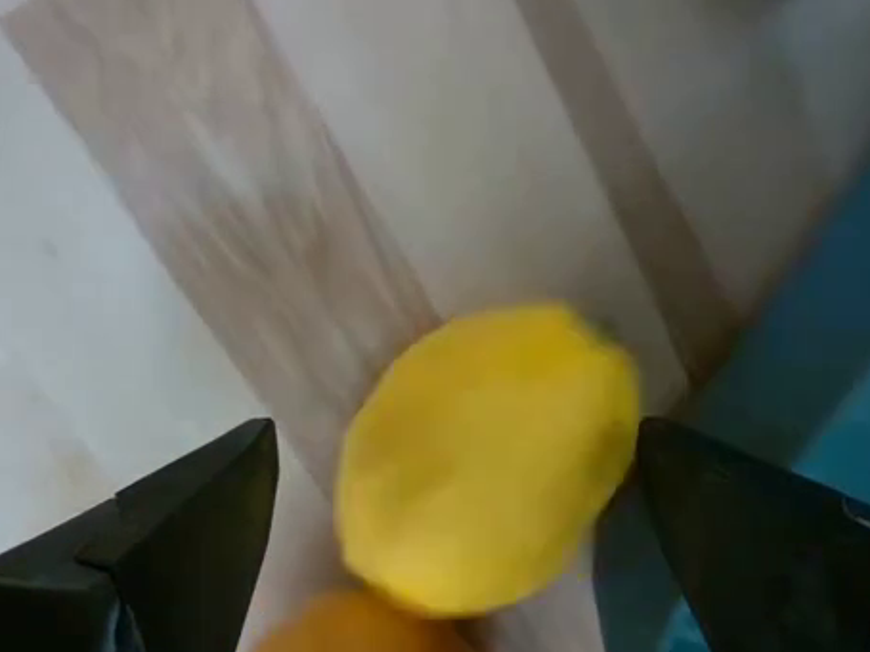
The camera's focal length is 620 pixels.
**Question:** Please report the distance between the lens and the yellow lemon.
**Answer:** The depth is 105 millimetres.

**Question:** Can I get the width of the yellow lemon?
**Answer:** 47 millimetres or so.

